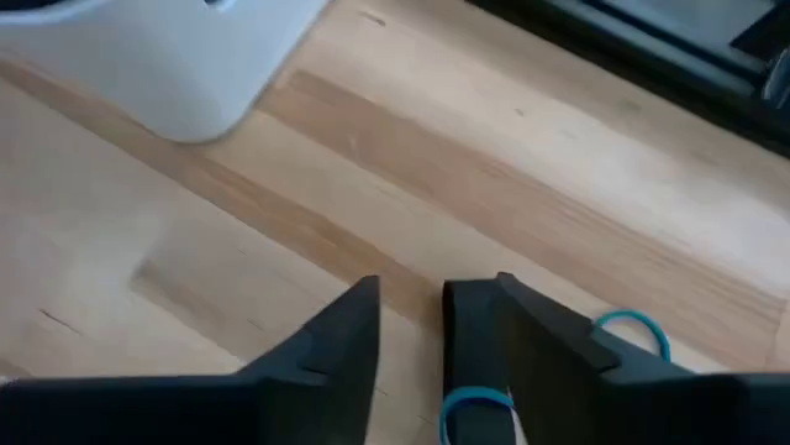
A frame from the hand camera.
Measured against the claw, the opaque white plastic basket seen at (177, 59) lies left.
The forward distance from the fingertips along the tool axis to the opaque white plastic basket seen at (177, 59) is 3 centimetres.
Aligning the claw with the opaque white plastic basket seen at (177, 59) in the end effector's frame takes 8 centimetres to the left and 6 centimetres up.
